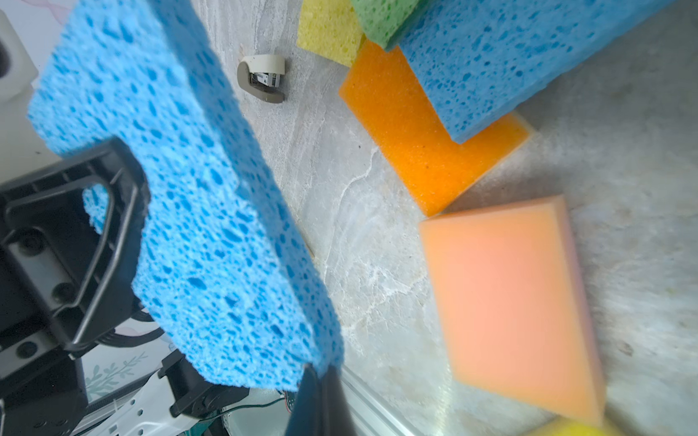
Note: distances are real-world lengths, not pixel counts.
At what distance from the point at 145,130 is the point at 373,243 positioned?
0.674 ft

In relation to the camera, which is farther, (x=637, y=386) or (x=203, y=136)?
(x=637, y=386)

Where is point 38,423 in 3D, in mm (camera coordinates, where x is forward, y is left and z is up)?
(166, 208, -129)

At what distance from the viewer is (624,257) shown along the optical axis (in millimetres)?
149

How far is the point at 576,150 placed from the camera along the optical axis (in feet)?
0.500

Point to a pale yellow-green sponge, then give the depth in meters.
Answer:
(326, 15), 0.221 meters

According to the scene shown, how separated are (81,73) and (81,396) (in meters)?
0.227

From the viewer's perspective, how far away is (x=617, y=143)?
5.62 inches

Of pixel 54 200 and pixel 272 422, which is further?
pixel 272 422

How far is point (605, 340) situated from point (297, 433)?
173mm

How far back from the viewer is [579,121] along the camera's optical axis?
5.89 inches

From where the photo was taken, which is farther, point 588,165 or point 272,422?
point 272,422

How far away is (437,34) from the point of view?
0.492 ft

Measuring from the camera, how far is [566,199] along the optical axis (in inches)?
6.24

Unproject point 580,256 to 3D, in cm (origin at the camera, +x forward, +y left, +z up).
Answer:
(16.0, -11.9, -1.9)

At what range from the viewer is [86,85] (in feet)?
0.240

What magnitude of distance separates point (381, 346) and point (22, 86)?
0.296 m

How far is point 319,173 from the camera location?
0.289 metres
